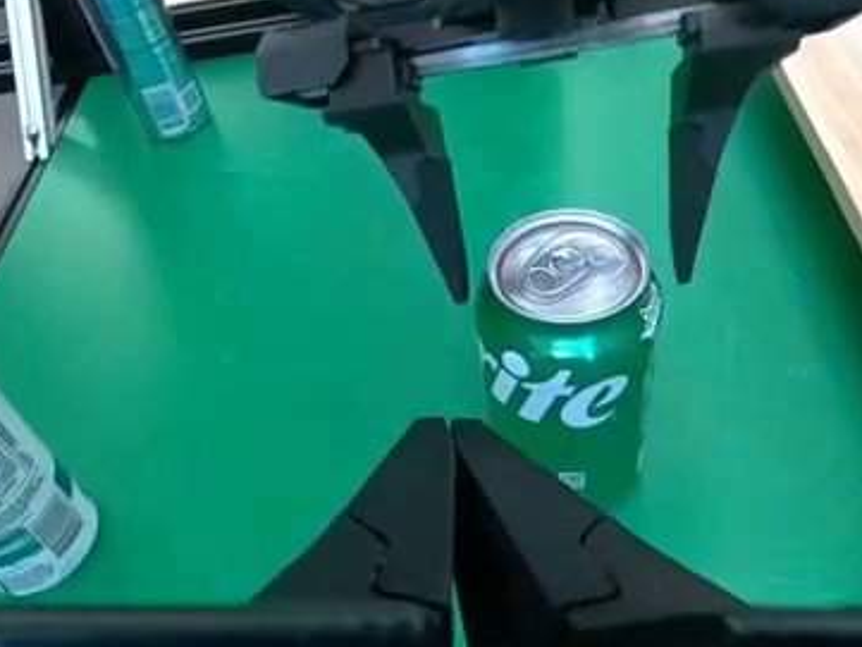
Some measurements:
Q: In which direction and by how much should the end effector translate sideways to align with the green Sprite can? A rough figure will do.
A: The lateral offset of the green Sprite can from the gripper fingertips is 5 cm right.
